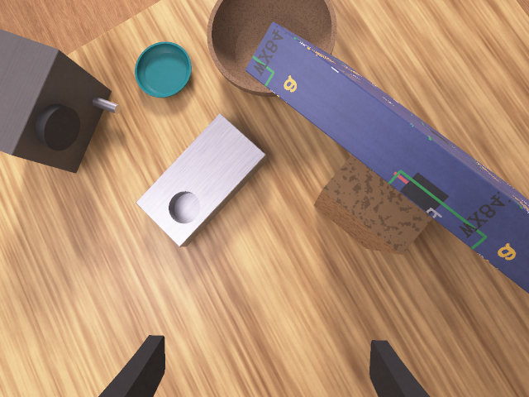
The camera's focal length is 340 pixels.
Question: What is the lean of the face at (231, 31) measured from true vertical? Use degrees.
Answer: 45°

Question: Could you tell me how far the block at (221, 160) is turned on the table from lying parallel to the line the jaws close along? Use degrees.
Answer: 48°

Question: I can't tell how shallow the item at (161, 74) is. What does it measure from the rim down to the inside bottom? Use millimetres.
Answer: 7 millimeters

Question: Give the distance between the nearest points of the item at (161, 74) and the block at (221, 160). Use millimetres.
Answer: 47 millimeters

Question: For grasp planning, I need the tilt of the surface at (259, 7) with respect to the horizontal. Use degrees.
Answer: 43°

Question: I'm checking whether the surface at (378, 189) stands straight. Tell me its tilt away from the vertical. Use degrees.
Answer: 90°

